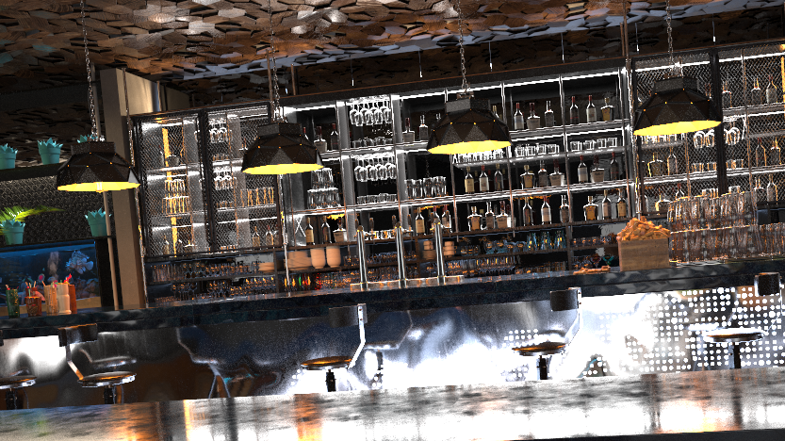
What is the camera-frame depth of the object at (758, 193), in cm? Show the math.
Edges: (758, 177), (759, 204)
Actual size parallel to the image plane ≈ 25.5 cm
Size in the image = √((759 - 758)² + (204 - 177)²) = 27 px
Focal length ≈ 840 px
Depth = focal length · actual size / size in the image = 840 · 25.5 / 27 = 793.3 cm
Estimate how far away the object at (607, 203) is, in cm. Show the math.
Edges: (606, 190), (606, 219)
Actual size parallel to the image plane ≈ 28.8 cm
Size in the image = 219 - 190 = 29 px
Depth = focal length · actual size / size in the image = 840 · 28.8 / 29 = 834.2 cm
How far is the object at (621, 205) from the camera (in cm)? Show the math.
Edges: (620, 190), (622, 218)
Actual size parallel to the image plane ≈ 27.6 cm
Size in the image = √((622 - 620)² + (218 - 190)²) = 28 px
Depth = focal length · actual size / size in the image = 840 · 27.6 / 28 = 828.0 cm
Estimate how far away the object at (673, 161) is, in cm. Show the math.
Edges: (670, 147), (672, 175)
Actual size parallel to the image plane ≈ 27.0 cm
Size in the image = √((672 - 670)² + (175 - 147)²) = 28 px
Depth = focal length · actual size / size in the image = 840 · 27.0 / 28 = 810.0 cm
